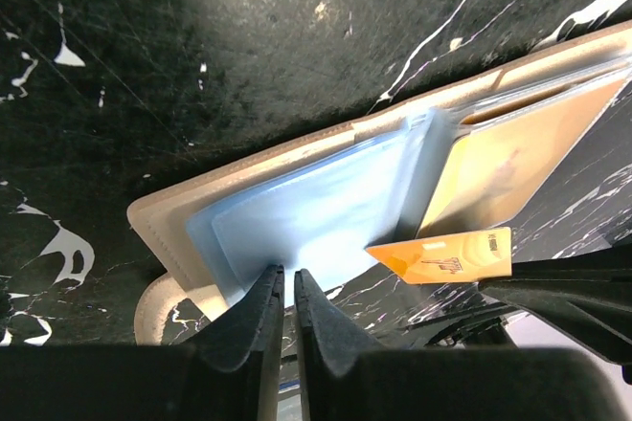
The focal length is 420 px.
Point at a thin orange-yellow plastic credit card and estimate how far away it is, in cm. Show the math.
Location: (468, 256)
Edges: (389, 268), (510, 251)
Size in the image = sqrt((510 - 389)^2 + (268 - 251)^2) = 122 px
Real size ≈ 5.4 cm
Depth = focal length * real size / size in the image = 420 * 5.4 / 122 = 18.6 cm
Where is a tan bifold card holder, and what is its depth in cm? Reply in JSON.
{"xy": [541, 97], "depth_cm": 11.2}
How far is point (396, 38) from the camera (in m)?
0.089
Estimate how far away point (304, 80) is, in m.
0.089
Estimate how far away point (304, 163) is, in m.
0.105
